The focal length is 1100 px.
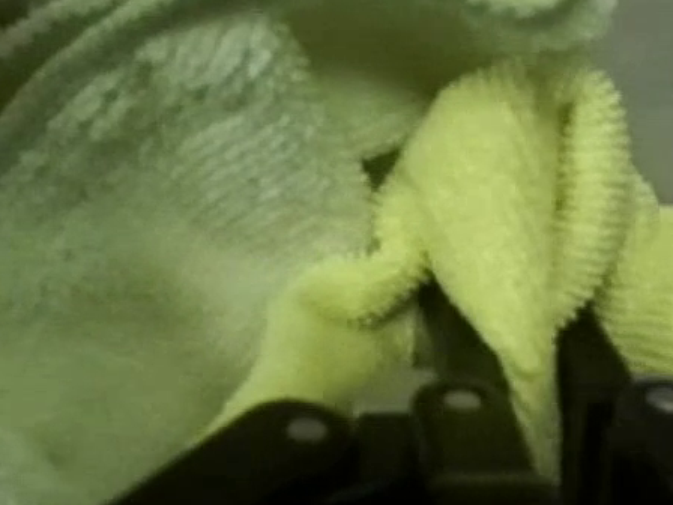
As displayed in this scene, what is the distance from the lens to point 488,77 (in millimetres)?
140

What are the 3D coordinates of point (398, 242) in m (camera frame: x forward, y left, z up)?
(0.146, -0.008, 0.001)

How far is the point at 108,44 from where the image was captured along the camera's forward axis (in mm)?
139

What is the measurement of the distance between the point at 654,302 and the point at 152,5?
0.075 metres

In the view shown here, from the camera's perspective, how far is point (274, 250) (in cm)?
14.9

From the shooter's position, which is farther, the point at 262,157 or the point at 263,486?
the point at 262,157

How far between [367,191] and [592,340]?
0.036 meters

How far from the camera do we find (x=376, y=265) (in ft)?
0.475

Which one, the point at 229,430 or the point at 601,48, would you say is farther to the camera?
the point at 601,48

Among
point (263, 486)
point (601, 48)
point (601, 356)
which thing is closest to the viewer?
point (263, 486)

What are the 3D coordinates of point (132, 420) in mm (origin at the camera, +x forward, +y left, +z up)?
(155, 29, -23)

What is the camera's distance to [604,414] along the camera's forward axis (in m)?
0.132

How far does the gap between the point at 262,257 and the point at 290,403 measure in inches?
1.19

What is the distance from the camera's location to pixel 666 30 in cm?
16.7

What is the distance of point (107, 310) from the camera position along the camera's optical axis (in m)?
0.154

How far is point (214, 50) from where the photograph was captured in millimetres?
139

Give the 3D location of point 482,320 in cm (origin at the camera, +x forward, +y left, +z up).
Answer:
(13.6, -1.8, -0.8)

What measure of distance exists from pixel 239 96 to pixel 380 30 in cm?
2.0

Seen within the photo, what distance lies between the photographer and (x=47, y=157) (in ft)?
0.482

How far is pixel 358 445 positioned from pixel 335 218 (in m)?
0.034

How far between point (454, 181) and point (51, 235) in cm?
5.6

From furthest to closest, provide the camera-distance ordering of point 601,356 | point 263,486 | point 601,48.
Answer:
point 601,48
point 601,356
point 263,486

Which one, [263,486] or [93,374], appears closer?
[263,486]
